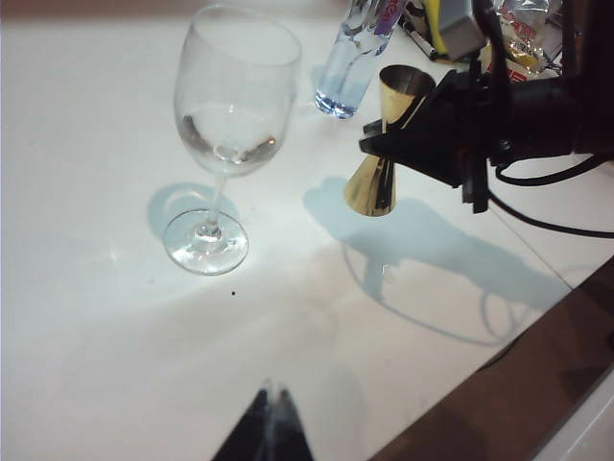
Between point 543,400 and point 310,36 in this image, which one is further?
point 310,36

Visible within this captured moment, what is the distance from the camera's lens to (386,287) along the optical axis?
0.43m

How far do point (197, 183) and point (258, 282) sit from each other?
0.13m

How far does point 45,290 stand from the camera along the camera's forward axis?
32.5 cm

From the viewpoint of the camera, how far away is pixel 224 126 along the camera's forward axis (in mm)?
263

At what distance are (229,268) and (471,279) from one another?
0.26 m

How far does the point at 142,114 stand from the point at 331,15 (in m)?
0.47

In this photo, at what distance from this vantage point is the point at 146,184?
0.42 metres

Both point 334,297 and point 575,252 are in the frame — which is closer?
point 334,297

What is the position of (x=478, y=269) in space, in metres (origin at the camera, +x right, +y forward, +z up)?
(0.184, 0.491, -0.042)

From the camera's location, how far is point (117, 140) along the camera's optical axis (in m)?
0.44

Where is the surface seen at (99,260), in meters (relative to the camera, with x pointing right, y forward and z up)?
(-0.175, 0.354, -0.023)

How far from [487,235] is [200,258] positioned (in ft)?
1.14

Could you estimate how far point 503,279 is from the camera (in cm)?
49.4

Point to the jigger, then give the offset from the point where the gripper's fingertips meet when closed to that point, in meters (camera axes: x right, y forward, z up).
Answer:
(372, 188), offset (0.062, 0.303, 0.077)

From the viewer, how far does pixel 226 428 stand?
306mm

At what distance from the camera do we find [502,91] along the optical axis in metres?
0.30

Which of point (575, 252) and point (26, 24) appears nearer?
point (26, 24)
